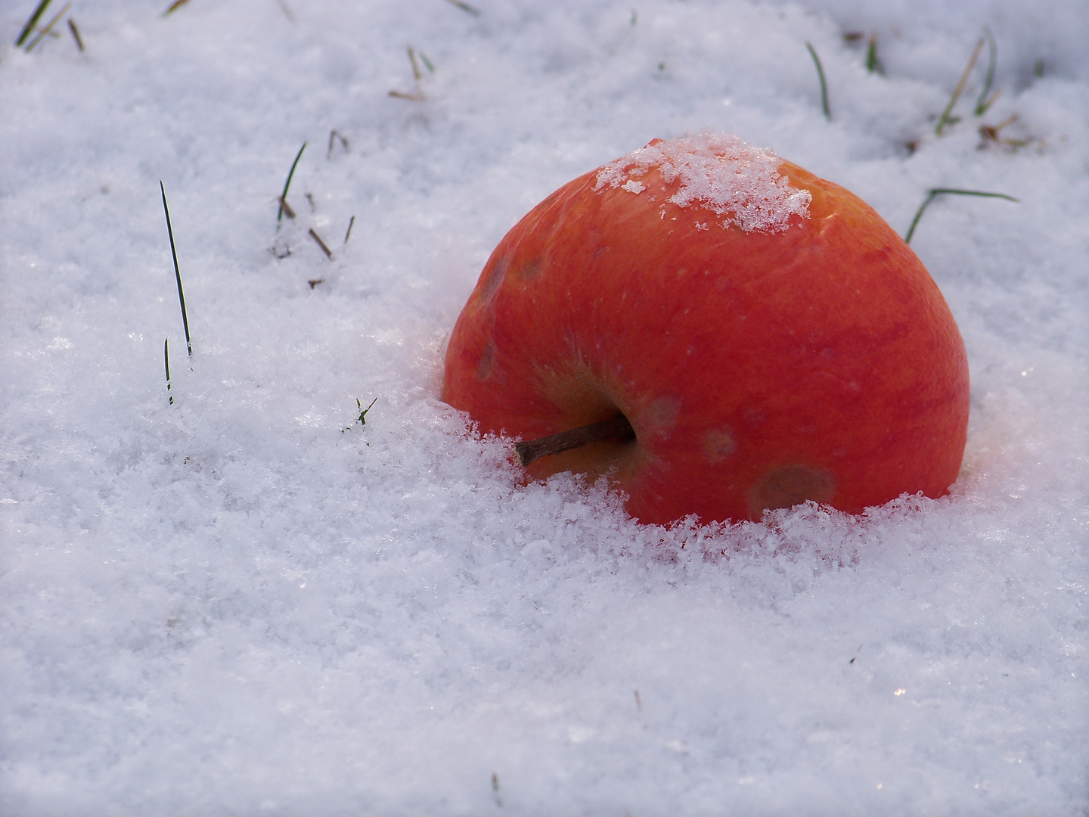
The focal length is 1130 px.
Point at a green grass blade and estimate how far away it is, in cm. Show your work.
Location: (177, 271)
Edge pixels: (161, 182), (190, 356)
Span in the image = √((190 − 161)² + (356 − 182)²) = 176 px
Physical span ≈ 2.7 cm
Depth = focal length × physical span ÷ span in the image = 1130 × 2.7 ÷ 176 = 17.3 cm
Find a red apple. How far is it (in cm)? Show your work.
Location: (717, 339)
Edge pixels: (473, 295), (965, 386)
Span in the image = √((965 − 473)² + (386 − 295)²) = 500 px
Physical span ≈ 6.6 cm
Depth = focal length × physical span ÷ span in the image = 1130 × 6.6 ÷ 500 = 14.9 cm
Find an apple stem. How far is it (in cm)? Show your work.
Location: (575, 439)
Edge pixels: (517, 453), (631, 425)
Span in the image = √((631 − 517)² + (453 − 425)²) = 117 px
Physical span ≈ 1.7 cm
Depth = focal length × physical span ÷ span in the image = 1130 × 1.7 ÷ 117 = 16.4 cm
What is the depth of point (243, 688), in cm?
13.9
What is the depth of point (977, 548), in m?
0.157
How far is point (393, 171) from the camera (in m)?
0.223
